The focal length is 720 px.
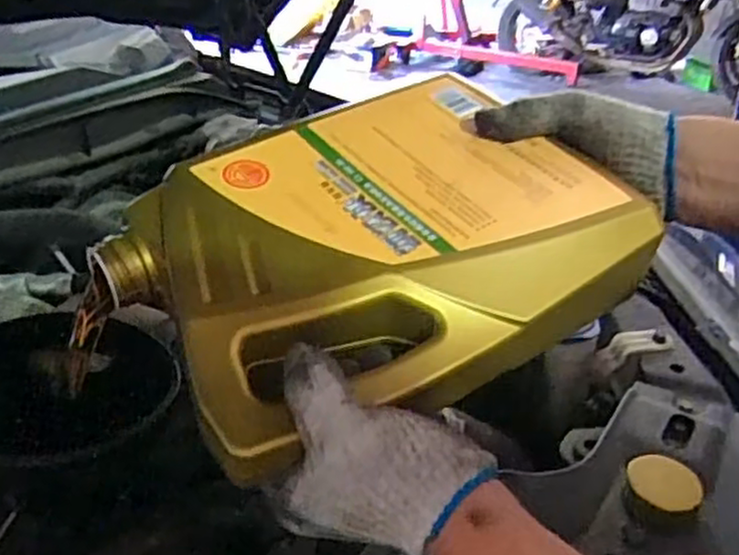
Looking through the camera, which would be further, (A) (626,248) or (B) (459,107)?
(B) (459,107)

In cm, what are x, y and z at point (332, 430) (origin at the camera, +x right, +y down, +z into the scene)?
(-1.7, 7.1, 33.3)

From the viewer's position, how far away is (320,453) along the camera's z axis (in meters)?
0.33

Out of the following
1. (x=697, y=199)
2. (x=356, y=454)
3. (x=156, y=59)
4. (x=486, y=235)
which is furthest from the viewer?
(x=156, y=59)

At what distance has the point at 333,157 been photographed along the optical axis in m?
0.47

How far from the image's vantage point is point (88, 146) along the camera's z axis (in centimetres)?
89.9

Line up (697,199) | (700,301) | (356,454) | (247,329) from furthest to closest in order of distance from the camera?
(700,301), (697,199), (247,329), (356,454)

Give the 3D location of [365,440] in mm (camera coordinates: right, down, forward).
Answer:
(-2, 75, 335)

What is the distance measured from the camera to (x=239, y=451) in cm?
34.2

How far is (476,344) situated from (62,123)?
673mm

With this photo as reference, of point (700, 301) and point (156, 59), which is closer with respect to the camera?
point (700, 301)

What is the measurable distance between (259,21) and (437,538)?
2.980 ft

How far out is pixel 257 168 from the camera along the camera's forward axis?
1.508ft

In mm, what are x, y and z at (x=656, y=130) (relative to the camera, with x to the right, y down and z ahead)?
(188, -96, 484)

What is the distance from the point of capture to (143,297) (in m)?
0.43

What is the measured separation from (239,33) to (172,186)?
0.74 metres

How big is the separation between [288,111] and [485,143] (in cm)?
65.8

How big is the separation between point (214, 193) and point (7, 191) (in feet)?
1.56

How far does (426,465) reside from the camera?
1.117 ft

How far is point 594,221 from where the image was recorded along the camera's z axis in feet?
1.48

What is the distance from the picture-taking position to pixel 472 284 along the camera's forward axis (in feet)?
1.35

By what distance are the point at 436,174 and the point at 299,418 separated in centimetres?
19.6

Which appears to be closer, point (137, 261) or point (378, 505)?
point (378, 505)
